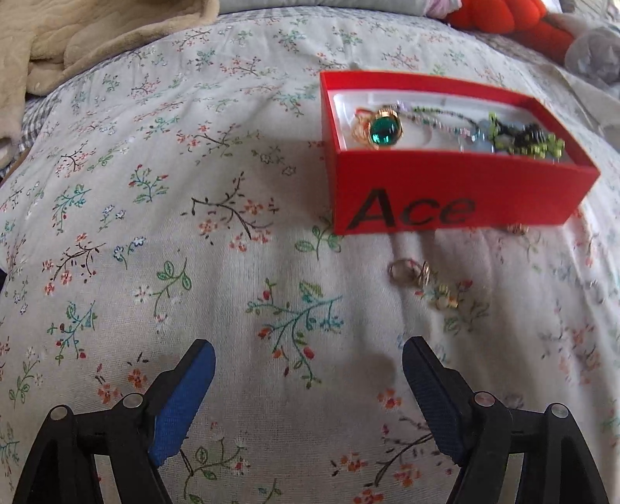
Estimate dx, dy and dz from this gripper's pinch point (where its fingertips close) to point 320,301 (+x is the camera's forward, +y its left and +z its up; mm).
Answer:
(4, -5, 15)

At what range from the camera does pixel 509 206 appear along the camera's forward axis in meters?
0.135

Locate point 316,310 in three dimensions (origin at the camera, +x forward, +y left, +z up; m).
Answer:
(0.132, -0.003, -0.023)

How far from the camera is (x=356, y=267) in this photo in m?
0.146

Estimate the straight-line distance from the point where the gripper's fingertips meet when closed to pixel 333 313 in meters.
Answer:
0.015

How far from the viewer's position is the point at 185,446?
3.80 inches

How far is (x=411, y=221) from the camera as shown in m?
0.148

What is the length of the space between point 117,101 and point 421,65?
1.555 ft

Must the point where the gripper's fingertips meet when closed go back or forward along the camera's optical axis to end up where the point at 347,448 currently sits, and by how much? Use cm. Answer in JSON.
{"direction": "back", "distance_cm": 3.4}

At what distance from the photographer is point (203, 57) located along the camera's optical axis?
322mm

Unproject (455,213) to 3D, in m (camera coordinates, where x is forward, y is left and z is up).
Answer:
(0.142, -0.080, 0.026)

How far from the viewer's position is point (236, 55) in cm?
32.2

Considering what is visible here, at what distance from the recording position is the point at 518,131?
5.24 inches

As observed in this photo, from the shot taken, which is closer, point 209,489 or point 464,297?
point 209,489

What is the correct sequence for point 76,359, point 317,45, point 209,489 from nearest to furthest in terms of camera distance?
point 209,489 → point 76,359 → point 317,45

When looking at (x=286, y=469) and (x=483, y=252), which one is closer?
(x=286, y=469)

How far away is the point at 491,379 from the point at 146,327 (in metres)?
0.172

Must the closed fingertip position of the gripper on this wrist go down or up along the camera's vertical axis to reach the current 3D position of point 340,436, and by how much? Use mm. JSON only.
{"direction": "down", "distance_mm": 37}

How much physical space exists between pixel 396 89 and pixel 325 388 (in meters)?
0.186

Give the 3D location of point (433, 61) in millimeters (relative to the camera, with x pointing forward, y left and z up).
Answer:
(318, -183, 298)

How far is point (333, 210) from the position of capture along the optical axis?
0.492ft

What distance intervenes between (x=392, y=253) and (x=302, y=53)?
1.086ft

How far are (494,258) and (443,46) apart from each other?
1.296 ft

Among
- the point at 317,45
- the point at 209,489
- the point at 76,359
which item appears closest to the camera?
the point at 209,489

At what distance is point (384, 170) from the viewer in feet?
0.382

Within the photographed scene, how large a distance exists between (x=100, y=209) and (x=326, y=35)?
374 mm

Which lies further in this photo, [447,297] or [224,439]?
[447,297]
